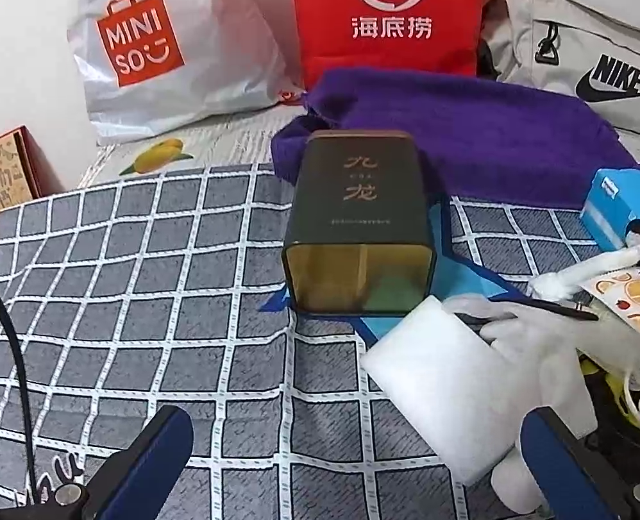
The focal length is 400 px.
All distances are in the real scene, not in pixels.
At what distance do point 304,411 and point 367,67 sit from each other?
412mm

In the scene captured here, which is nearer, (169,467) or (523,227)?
(169,467)

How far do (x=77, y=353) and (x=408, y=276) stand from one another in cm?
22.6

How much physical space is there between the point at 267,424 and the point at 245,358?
0.152 feet

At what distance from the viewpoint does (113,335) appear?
24.3 centimetres

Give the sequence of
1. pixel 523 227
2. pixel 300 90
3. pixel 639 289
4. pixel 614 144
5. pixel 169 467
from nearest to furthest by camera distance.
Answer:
pixel 169 467
pixel 639 289
pixel 523 227
pixel 614 144
pixel 300 90

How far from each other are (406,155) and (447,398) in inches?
6.32

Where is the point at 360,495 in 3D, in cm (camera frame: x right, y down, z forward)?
(1.7, 10.9, 16.0)

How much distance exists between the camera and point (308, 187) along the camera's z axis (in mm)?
231

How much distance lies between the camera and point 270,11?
0.489 metres

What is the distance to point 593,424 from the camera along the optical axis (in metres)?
0.113

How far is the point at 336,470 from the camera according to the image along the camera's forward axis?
169mm

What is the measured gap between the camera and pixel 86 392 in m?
0.209

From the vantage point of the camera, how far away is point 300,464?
0.541 feet

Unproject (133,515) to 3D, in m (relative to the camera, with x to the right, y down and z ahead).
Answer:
(-0.043, 0.055, 0.067)

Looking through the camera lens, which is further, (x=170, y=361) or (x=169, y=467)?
(x=170, y=361)

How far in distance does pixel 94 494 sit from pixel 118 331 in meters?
0.203

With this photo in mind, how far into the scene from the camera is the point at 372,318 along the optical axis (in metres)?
0.237

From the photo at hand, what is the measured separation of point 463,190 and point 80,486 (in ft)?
1.019

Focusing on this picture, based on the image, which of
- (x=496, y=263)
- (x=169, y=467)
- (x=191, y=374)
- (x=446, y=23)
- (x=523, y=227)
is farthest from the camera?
(x=446, y=23)

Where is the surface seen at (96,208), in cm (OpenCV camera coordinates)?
(-20.9, -5.2, 32.4)

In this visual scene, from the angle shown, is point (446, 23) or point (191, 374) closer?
point (191, 374)

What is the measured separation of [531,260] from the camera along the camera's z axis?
25.6cm
